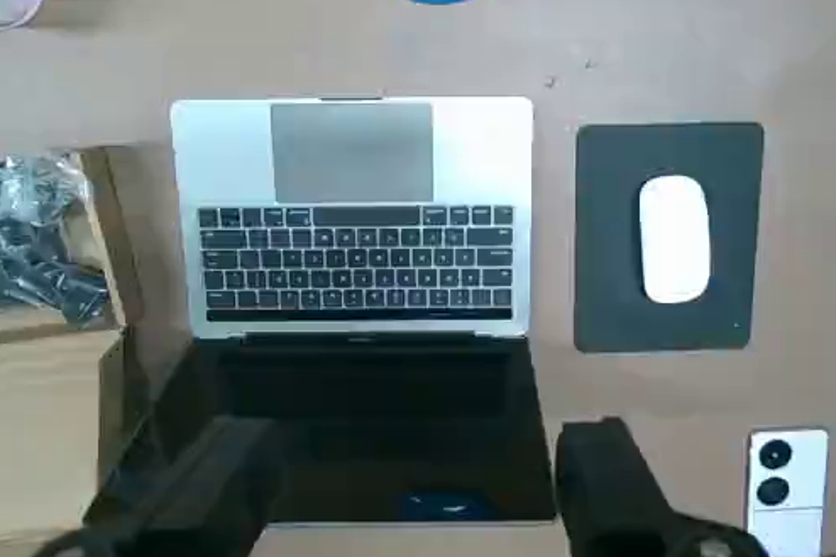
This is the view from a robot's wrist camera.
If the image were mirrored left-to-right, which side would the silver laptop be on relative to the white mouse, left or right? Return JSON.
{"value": "right"}

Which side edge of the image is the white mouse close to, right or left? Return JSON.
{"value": "right"}

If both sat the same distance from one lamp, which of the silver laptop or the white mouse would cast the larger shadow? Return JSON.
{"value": "the silver laptop"}

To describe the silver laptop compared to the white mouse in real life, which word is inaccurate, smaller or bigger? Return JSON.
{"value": "smaller"}

